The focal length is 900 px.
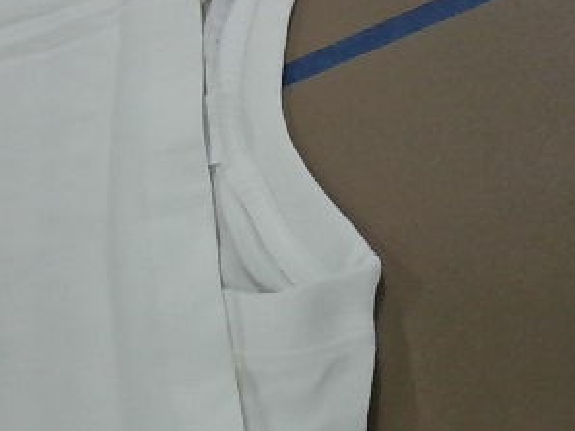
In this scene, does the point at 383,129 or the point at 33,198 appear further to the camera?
the point at 33,198

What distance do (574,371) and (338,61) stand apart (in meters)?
0.14

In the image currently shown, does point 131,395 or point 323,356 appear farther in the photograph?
point 131,395

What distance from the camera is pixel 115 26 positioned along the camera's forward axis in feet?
1.28

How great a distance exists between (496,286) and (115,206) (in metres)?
0.15

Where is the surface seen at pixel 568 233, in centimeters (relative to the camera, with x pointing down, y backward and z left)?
(0.5, -26.3, -8.4)

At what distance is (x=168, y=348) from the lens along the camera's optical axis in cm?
30.8

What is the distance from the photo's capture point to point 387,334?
0.28 metres

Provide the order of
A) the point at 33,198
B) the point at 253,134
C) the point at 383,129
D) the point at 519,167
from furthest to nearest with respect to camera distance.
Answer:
the point at 33,198
the point at 253,134
the point at 383,129
the point at 519,167

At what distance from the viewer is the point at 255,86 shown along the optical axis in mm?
343

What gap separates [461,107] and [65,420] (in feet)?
0.57

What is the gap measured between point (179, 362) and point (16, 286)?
90 mm

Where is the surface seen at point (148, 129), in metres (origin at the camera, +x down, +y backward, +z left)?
(-0.033, -0.353, 0.053)

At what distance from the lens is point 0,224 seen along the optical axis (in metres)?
0.38

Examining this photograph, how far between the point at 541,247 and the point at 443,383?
50 mm

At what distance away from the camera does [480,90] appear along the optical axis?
29.6 centimetres

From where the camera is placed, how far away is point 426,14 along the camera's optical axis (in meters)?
0.32

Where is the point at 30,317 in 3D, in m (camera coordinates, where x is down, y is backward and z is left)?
(0.039, -0.349, 0.096)

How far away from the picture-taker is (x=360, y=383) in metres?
0.27

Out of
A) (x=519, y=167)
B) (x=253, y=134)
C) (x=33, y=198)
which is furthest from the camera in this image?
(x=33, y=198)

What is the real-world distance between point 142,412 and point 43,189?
11.3 cm

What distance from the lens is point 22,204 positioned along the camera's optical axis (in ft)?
1.23
